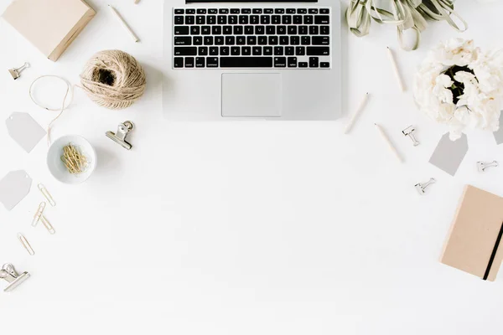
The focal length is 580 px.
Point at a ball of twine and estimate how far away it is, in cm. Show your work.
Pixel: (113, 79)
Edge pixels: (83, 71), (144, 88)
Span in the image = √((144 − 83)² + (88 − 71)²) = 63 px
Real span ≈ 10.6 cm
Distance = focal length × real span ÷ span in the image = 580 × 10.6 ÷ 63 = 97.6 cm
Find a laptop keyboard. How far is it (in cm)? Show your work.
Pixel: (251, 38)
Edge pixels: (173, 39), (330, 38)
Span in the image = √((330 − 173)² + (39 − 38)²) = 157 px
Real span ≈ 27.6 cm
Distance = focal length × real span ÷ span in the image = 580 × 27.6 ÷ 157 = 102.0 cm
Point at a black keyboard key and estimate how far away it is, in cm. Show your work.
Pixel: (246, 62)
Edge pixels: (220, 62), (272, 62)
Span in the image = 272 − 220 = 52 px
Real span ≈ 8.9 cm
Distance = focal length × real span ÷ span in the image = 580 × 8.9 ÷ 52 = 99.3 cm
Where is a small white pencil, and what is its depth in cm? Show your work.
Pixel: (396, 69)
Edge pixels: (388, 47), (402, 91)
Span in the image = √((402 − 388)² + (91 − 47)²) = 46 px
Real span ≈ 8.3 cm
Distance = focal length × real span ÷ span in the image = 580 × 8.3 ÷ 46 = 104.7 cm
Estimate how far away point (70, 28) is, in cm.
99.8
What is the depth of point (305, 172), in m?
1.03
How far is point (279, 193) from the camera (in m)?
1.03
